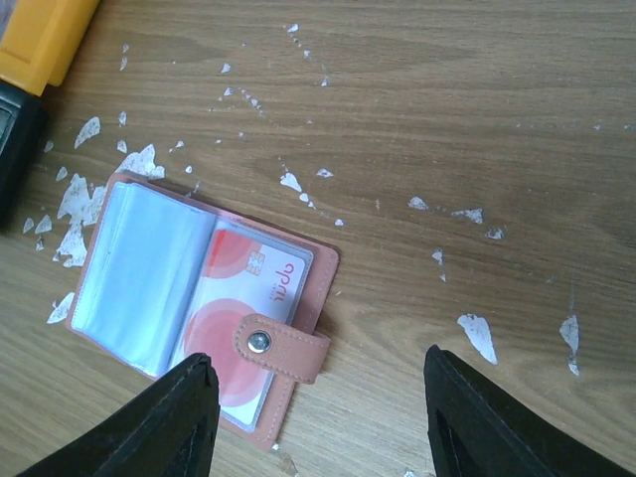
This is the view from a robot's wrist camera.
Determine if the end effector, advanced 190mm along its pointing direction, would still be short of the salmon-pink leather-like card holder at x=184, y=277. Return JSON.
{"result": false}
right of the claw: the salmon-pink leather-like card holder at x=184, y=277? Return JSON.
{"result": false}
